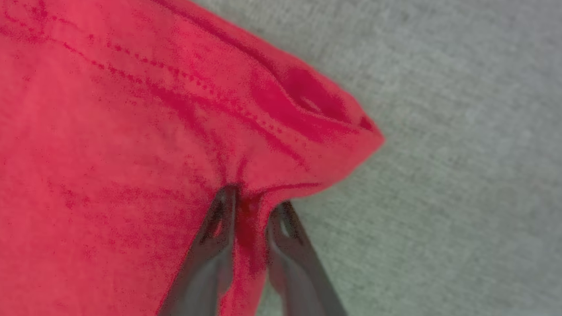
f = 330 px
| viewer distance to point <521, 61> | 87mm |
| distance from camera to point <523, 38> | 86mm |
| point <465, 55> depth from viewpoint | 82mm |
